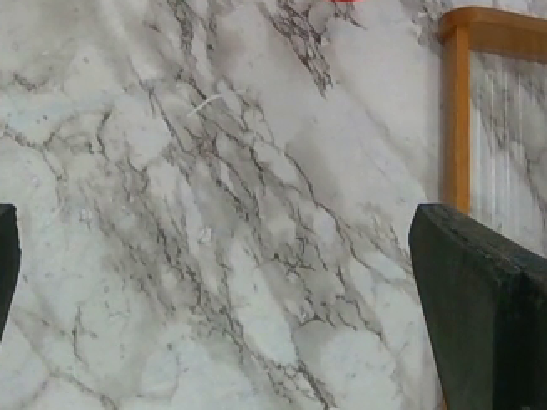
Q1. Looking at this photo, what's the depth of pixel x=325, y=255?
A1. 40cm

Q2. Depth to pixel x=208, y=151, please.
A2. 39cm

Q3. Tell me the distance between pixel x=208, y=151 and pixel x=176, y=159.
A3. 2cm

